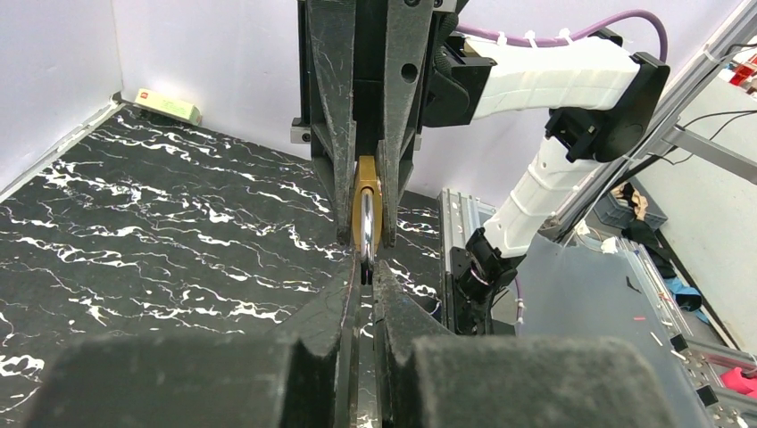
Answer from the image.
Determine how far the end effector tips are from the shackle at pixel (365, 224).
Estimated at 1.5 centimeters.

